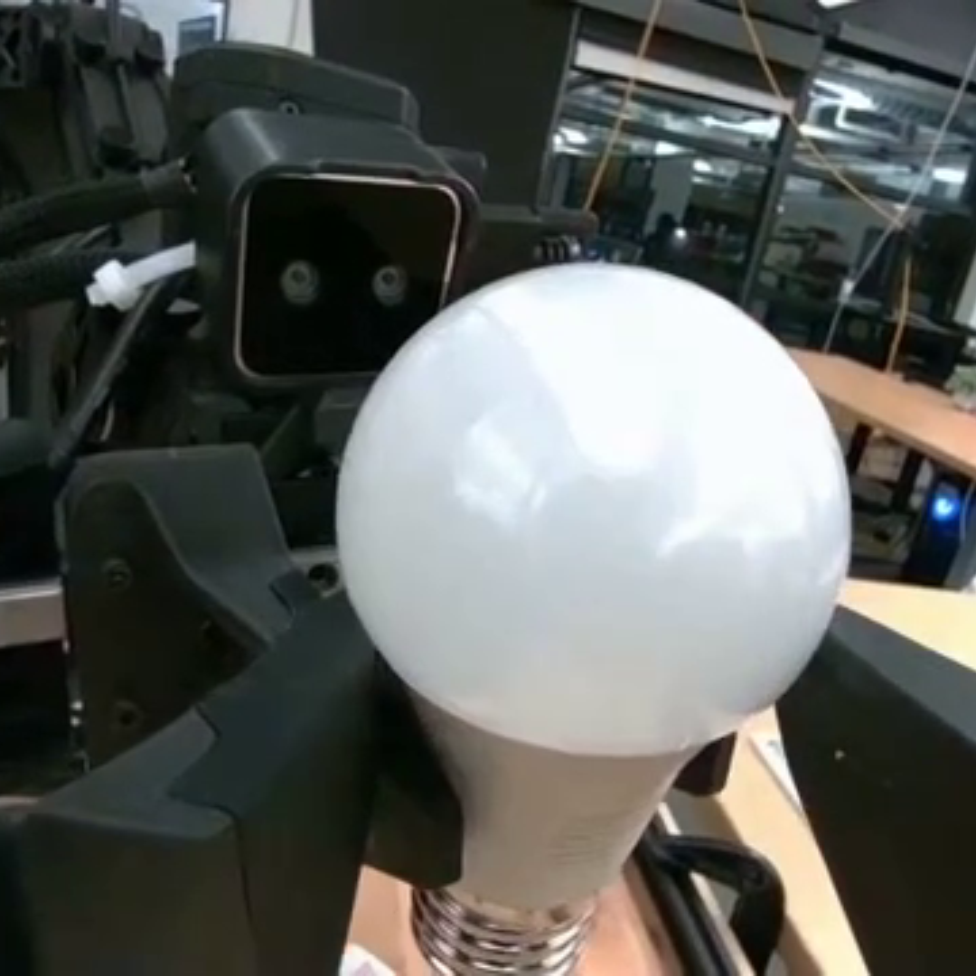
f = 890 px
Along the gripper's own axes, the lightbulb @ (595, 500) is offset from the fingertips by 0 inches to the left, 1 inch up and 1 inch back.
